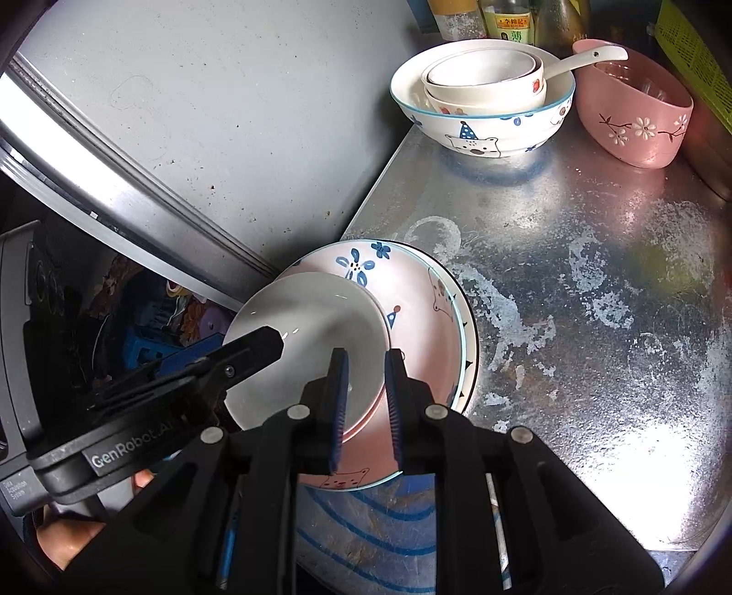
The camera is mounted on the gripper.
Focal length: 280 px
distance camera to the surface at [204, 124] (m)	0.19
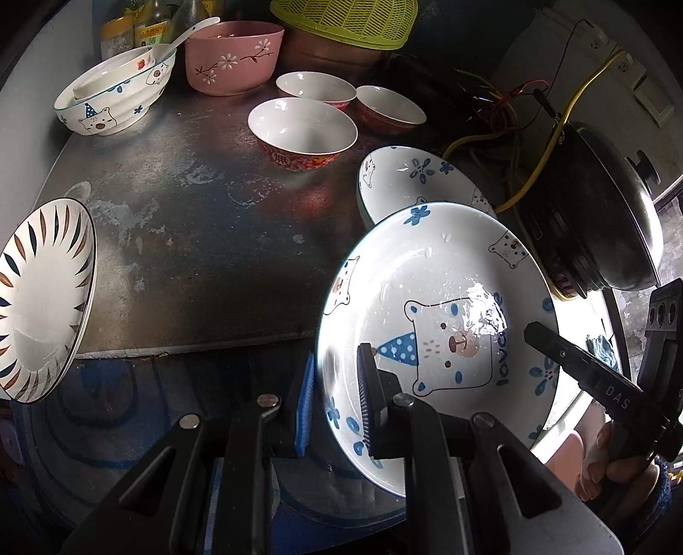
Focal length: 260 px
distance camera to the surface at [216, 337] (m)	0.18
